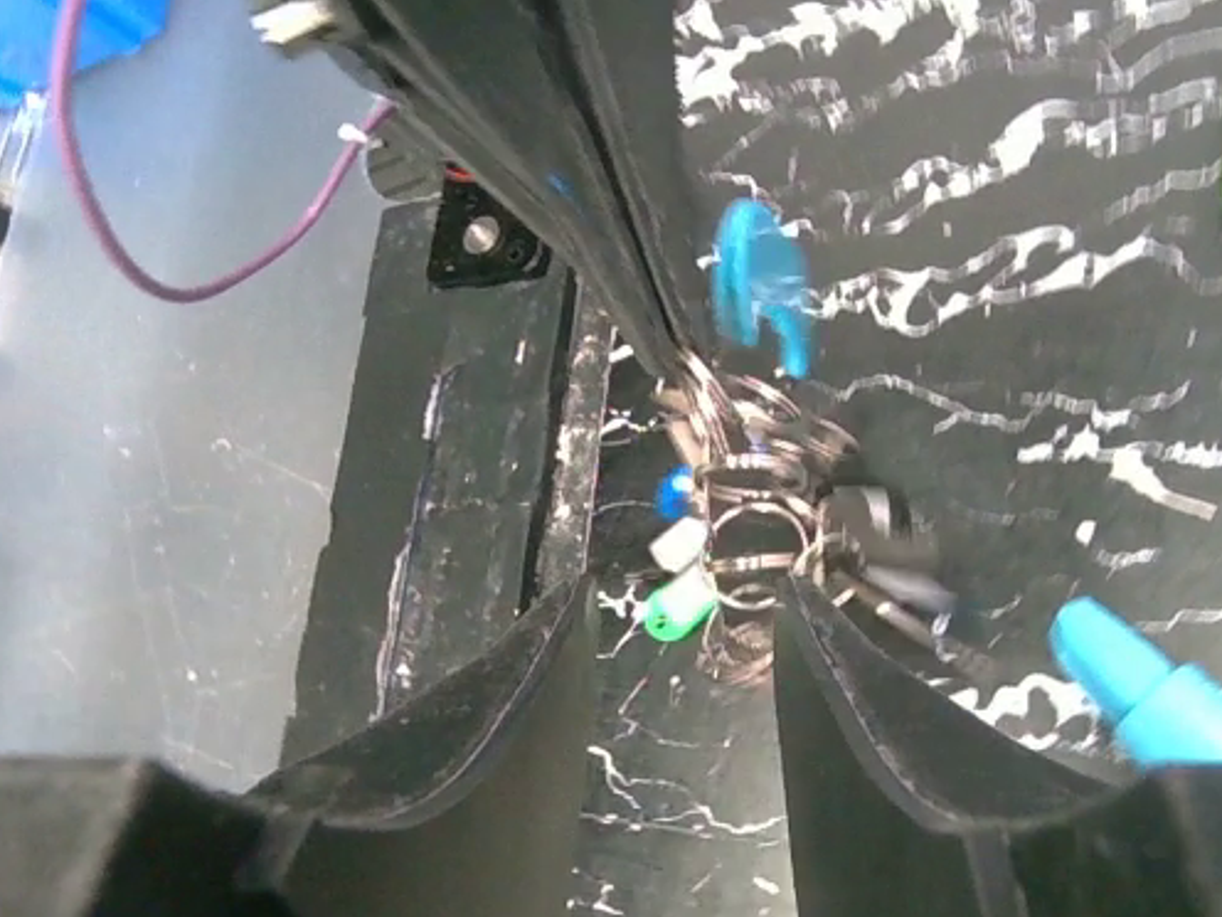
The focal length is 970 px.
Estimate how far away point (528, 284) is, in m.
0.470
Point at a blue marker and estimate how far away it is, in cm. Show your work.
Pixel: (1171, 716)
Edge pixels: (1127, 749), (1196, 666)
Size in pixels = √((1196 − 1127)² + (749 − 666)²) = 108 px
Actual size ≈ 3.2 cm
Distance = focal length × actual size ÷ size in pixels = 970 × 3.2 ÷ 108 = 28.7 cm
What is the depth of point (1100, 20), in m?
0.378
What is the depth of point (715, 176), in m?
0.437
